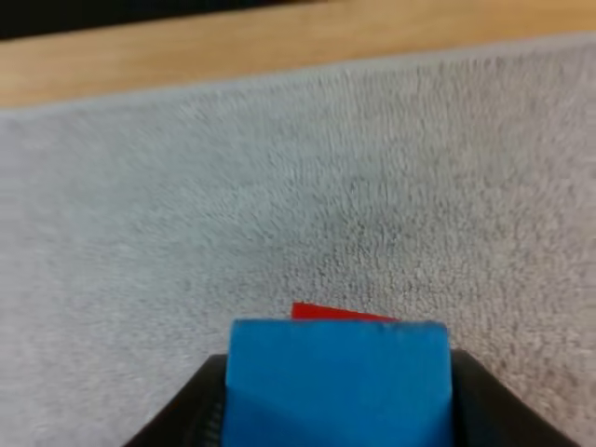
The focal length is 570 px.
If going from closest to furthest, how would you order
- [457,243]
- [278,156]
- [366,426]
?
1. [366,426]
2. [457,243]
3. [278,156]

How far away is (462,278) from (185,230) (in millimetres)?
112

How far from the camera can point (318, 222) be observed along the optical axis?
228 mm

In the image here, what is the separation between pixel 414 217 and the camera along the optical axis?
0.729ft

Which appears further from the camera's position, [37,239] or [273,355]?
[37,239]

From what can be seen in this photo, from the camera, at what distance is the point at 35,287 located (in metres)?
0.24

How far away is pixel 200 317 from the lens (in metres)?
0.23

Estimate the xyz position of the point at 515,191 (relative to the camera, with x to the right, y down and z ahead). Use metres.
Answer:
(0.081, -0.016, 0.219)

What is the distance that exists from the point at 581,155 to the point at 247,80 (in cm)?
14.0

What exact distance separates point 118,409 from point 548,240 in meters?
0.17

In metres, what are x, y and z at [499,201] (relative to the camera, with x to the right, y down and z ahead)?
(0.075, -0.012, 0.219)

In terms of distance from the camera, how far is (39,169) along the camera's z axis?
25.4cm

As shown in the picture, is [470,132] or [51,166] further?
[51,166]

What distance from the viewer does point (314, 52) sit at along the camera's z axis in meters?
0.25

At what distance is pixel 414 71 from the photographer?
0.24 m

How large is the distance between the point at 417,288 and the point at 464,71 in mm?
93

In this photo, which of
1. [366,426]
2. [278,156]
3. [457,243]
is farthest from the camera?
[278,156]

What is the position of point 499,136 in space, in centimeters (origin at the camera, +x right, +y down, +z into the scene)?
(7.7, -3.8, 22.6)

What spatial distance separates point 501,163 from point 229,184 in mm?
110

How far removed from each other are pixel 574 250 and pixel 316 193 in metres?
0.10

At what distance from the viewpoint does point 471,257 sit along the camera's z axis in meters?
0.21

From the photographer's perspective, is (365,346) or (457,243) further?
(457,243)

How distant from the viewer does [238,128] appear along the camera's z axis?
24.4 centimetres
